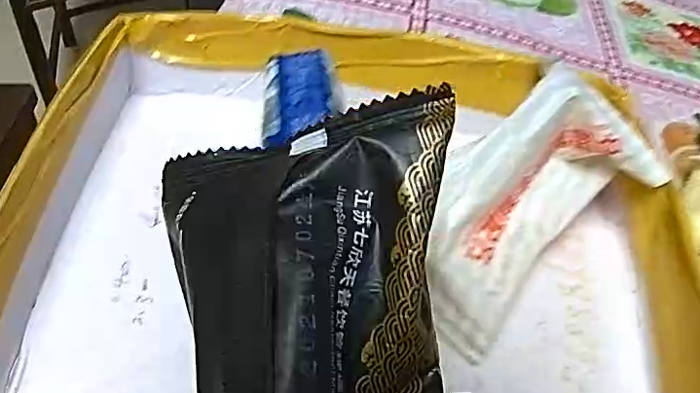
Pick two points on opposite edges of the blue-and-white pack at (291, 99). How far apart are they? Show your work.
Real size ≈ 2.4 cm
Edge pixels: (264, 103), (339, 94)
Apparent size = √((339 − 264)² + (103 − 94)²) = 76 px
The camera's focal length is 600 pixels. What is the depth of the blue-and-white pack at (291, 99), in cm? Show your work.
Depth = focal length × real size / apparent size = 600 × 2.4 / 76 = 18.9 cm
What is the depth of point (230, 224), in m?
0.102
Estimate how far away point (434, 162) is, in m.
0.113
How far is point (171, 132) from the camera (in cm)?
24.5
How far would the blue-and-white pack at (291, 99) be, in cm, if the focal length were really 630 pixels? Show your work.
Depth = focal length × real size / apparent size = 630 × 2.4 / 76 = 19.9 cm
